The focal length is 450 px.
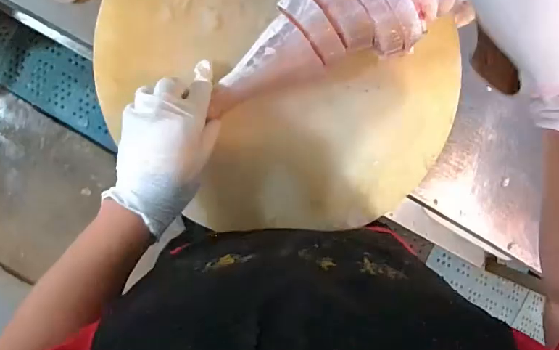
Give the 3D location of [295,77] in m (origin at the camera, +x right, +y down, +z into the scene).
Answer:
(0.016, -0.096, 0.434)

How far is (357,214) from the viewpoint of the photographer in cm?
47.3

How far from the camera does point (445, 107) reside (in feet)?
1.61

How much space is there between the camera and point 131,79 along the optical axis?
42.9 centimetres

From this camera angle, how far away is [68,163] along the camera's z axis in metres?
1.25

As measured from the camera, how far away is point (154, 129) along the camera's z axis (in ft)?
1.19

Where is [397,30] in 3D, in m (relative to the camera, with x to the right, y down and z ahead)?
(0.122, -0.146, 0.428)

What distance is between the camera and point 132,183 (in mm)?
355

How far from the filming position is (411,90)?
0.48 metres

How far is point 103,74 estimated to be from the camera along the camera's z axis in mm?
424

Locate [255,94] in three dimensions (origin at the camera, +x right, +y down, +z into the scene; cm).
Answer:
(-2.3, -7.8, 42.9)

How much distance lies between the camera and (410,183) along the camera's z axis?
0.49 m
